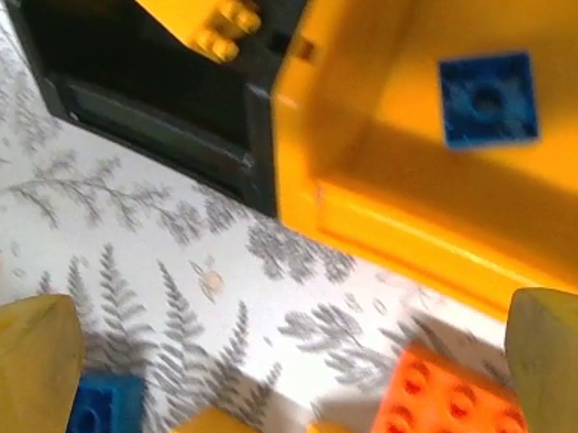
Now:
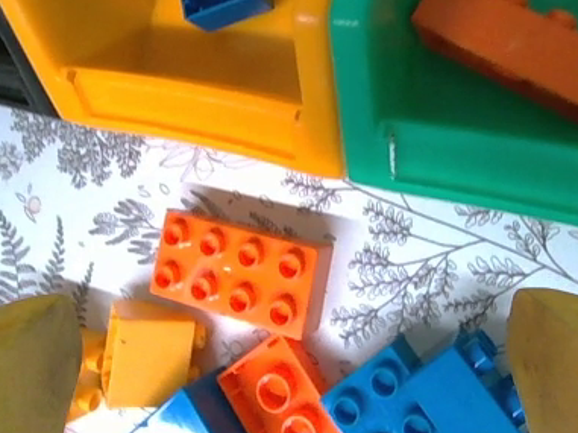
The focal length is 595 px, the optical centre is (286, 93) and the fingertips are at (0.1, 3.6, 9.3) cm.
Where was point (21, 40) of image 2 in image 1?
[281, 154]
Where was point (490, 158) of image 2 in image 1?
out of view
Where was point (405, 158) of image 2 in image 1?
out of view
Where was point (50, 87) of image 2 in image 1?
[287, 197]
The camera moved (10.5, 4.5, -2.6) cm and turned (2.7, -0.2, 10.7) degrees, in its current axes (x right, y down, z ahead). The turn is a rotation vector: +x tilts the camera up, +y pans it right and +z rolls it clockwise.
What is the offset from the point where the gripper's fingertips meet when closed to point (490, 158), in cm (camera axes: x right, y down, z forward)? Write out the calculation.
Same point in image 1: out of view, so can't triangulate
Depth by eye ≈ 16.8 cm
Right of the camera = (x - centre x) × depth / focal length = (490 - 286) × 16.8 / 595 = 5.8 cm
Down from the camera = (y - centre y) × depth / focal length = (158 - 93) × 16.8 / 595 = 1.8 cm
From the fingertips = (right, down, depth) - fingertips = (5.8, 1.8, 16.8) - (0.1, 3.6, 9.3) = (5.7, -1.8, 7.5) cm
Is that point where the fingertips would close? no
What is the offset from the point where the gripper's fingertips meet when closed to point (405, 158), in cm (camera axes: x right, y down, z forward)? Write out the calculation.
Same point in image 1: out of view, so can't triangulate
Depth by eye ≈ 17.6 cm
Right of the camera = (x - centre x) × depth / focal length = (405 - 286) × 17.6 / 595 = 3.5 cm
Down from the camera = (y - centre y) × depth / focal length = (158 - 93) × 17.6 / 595 = 1.9 cm
From the fingertips = (right, down, depth) - fingertips = (3.5, 1.9, 17.6) - (0.1, 3.6, 9.3) = (3.4, -1.7, 8.3) cm
Is that point where the fingertips would close? no
